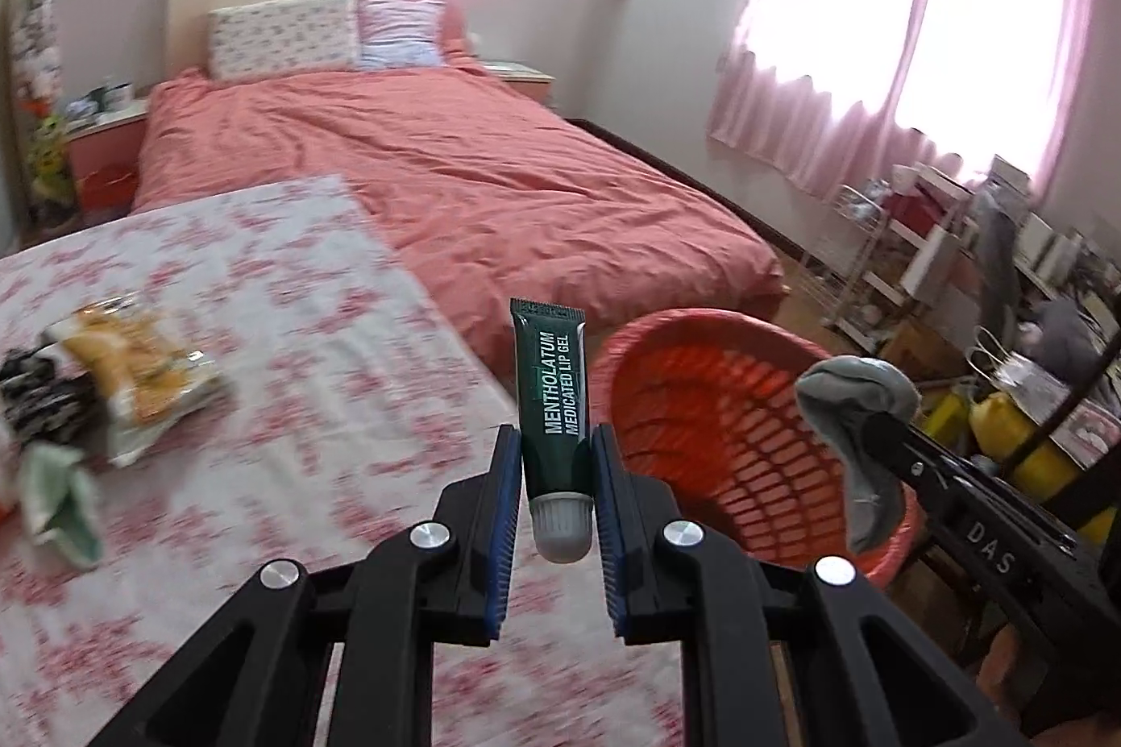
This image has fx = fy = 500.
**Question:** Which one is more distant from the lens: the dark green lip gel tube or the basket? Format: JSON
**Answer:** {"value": "basket"}

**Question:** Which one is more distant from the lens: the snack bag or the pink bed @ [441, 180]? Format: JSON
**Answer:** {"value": "pink bed"}

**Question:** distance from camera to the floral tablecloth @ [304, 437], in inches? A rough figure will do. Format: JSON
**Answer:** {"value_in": 9}

